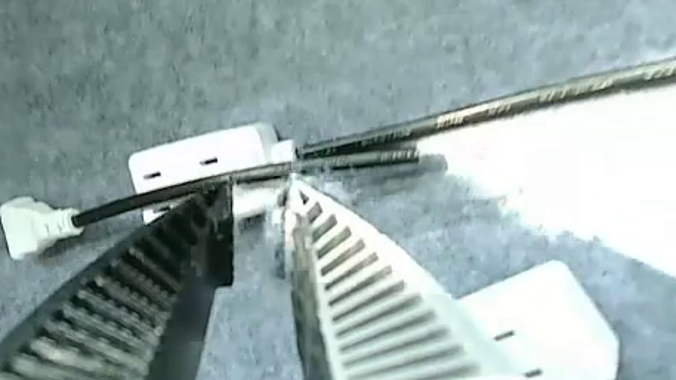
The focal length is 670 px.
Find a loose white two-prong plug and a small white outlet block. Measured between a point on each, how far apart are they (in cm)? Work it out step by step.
Loose white two-prong plug: at (27, 226), depth ≈ 24.9 cm
Small white outlet block: at (206, 160), depth ≈ 21.2 cm
Gap across the image ≈ 7.5 cm
Depth gap = 24.9 − 21.2 = 3.7 cm
Straight-line distance = √(gap across the image² + depth gap²) = √(7.5² + 3.7²) = 8.4 cm
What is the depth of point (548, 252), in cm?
19.1
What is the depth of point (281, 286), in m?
0.23
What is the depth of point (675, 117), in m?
0.17
